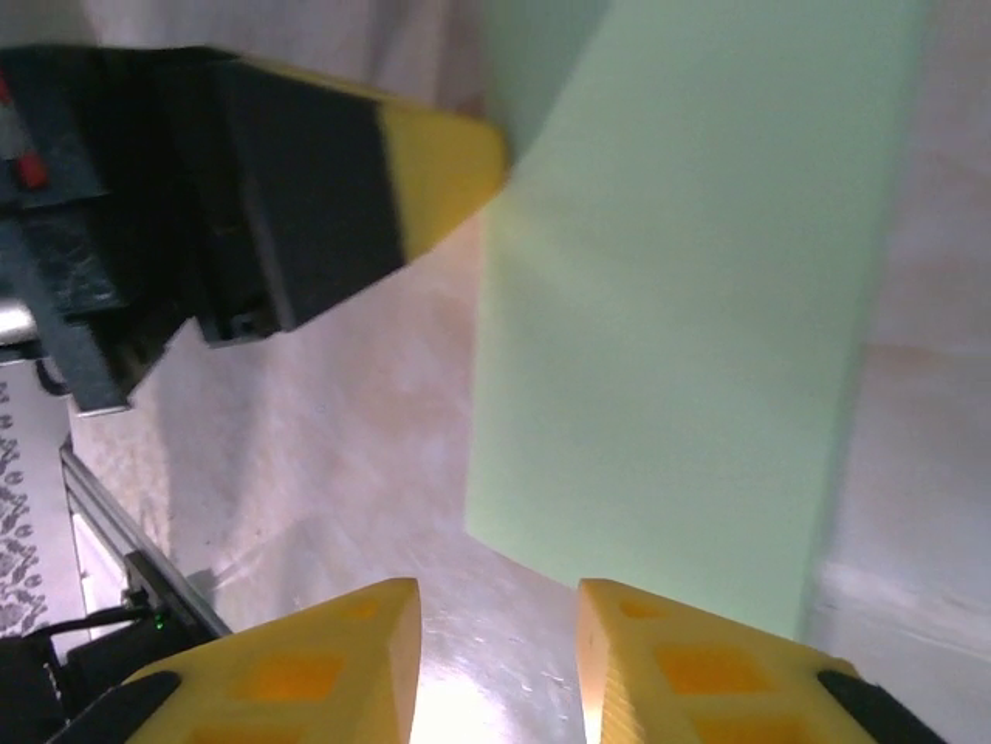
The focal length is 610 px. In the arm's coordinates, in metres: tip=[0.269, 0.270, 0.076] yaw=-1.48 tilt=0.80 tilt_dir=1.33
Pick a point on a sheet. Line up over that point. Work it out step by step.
Sheet: at (697, 310)
Spot straight below the gripper: (699, 487)
Offset right in the picture: about -0.003 m
Offset up in the picture: about 0.040 m
Picture right, in the arm's axes = (cos(yaw), sin(yaw)) = (cos(-1.48), sin(-1.48)) = (0.091, -0.996)
Picture up, in the arm's axes = (-sin(yaw), cos(yaw)) = (0.996, 0.091)
Move = offset right * picture right + offset up * picture up = -0.003 * (0.091, -0.996) + 0.040 * (0.996, 0.091) = (0.040, 0.007) m
Goal = tip + move = (0.269, 0.270) + (0.040, 0.007) = (0.309, 0.277) m
Distance to move = sqrt(0.040^2 + 0.007^2) = 0.041 m
Already lined up (within 0.02 m)? 0.041 >= 0.02, so no
